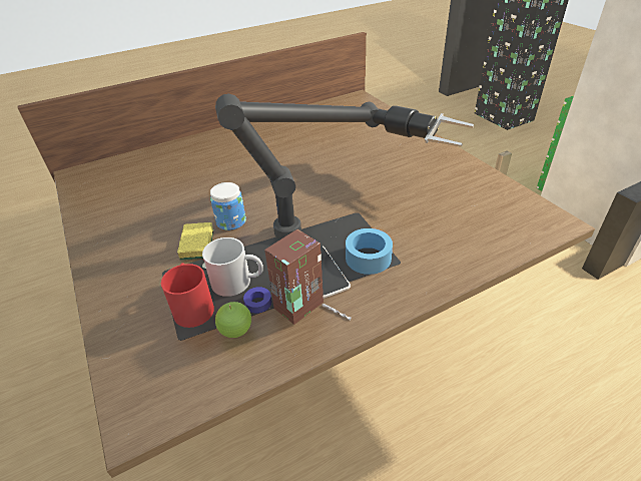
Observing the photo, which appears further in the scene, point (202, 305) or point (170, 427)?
point (202, 305)

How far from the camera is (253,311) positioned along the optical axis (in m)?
0.956

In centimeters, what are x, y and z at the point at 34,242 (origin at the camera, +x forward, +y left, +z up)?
(233.0, 147.5, -0.8)

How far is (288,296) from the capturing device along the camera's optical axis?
881mm

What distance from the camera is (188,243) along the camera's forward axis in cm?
110.4

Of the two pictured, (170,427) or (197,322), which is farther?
(197,322)

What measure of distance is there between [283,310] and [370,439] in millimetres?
777

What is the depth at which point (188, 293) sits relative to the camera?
877 millimetres

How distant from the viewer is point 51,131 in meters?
1.378

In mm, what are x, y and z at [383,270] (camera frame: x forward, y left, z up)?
(1039, -144, -68)

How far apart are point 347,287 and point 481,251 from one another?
346mm

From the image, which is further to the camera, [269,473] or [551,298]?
[551,298]

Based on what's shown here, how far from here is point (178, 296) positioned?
0.876m

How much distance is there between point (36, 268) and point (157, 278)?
1.495m

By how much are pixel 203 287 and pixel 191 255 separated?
20.7 centimetres

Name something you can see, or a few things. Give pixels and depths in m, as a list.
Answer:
- sponge [194, 241]: 1.109 m
- jar [227, 205]: 1.124 m
- mug [230, 273]: 0.959 m

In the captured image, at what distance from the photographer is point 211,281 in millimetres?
987

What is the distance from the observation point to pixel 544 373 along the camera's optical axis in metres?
1.633
